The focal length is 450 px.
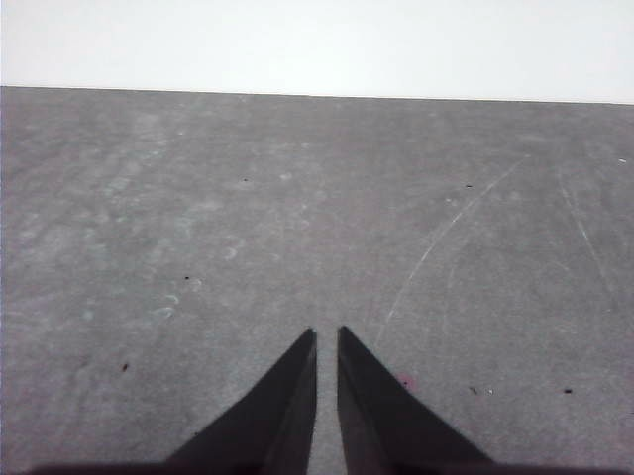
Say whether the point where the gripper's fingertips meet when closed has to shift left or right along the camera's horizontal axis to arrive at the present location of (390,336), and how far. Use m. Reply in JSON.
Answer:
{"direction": "right", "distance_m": 0.041}

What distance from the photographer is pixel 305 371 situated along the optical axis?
9.6 cm

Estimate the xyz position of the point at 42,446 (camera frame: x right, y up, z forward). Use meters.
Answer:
(-0.136, -0.102, 0.214)

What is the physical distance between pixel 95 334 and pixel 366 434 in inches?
9.67

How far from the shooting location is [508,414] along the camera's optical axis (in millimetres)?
238

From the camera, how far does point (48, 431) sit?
22.1 cm

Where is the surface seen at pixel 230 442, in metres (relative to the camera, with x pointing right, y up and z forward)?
(-0.015, -0.033, 0.071)

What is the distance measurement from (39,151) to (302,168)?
291mm

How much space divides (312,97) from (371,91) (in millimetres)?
92

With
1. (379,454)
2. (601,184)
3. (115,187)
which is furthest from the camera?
(601,184)

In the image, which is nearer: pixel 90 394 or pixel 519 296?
pixel 90 394

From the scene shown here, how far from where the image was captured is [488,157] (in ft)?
1.696

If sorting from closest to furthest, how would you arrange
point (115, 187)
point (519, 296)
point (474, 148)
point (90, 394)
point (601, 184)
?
point (90, 394)
point (519, 296)
point (115, 187)
point (601, 184)
point (474, 148)

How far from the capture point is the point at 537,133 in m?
0.589

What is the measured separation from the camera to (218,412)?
235 mm

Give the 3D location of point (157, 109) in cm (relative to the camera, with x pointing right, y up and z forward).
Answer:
(-23.3, 17.6, 62.2)

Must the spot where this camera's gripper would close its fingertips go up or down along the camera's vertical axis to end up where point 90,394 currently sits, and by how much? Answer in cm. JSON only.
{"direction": "down", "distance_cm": 5.5}

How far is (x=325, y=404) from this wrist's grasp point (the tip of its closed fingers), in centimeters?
13.2

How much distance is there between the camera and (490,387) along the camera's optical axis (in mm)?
252

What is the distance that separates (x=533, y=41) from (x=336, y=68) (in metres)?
0.282

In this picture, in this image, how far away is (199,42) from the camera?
2.131ft

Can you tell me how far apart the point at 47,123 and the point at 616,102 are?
0.808 m

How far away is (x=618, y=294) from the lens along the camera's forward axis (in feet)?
1.057

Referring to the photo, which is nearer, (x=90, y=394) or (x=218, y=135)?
(x=90, y=394)

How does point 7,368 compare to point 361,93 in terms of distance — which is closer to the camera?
point 7,368

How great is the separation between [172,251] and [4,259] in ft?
0.396

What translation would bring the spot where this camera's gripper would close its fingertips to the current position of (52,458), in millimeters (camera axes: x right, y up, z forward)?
(-129, -75, 87)
